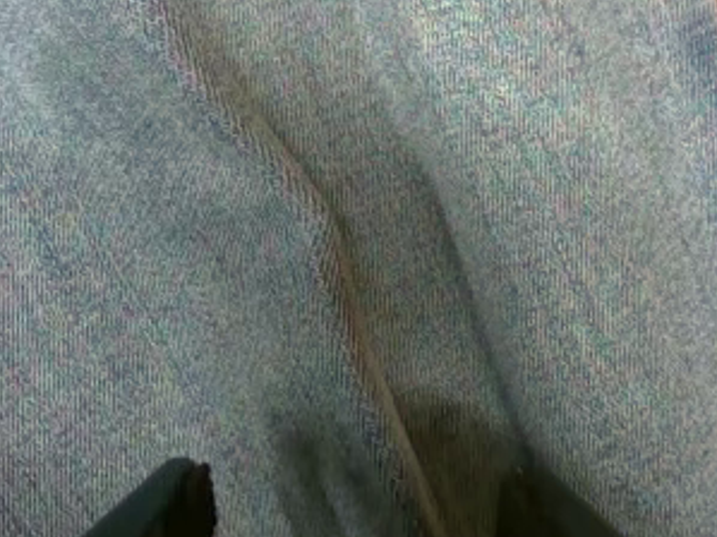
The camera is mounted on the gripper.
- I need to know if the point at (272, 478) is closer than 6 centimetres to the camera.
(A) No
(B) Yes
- (A)
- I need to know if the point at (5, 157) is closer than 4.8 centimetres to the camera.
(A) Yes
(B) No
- (B)
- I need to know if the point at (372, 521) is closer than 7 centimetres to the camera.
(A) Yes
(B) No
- (B)
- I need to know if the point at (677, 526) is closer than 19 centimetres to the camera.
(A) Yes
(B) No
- (A)
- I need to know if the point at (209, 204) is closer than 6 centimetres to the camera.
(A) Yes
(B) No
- (B)
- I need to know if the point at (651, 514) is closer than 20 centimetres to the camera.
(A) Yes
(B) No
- (A)
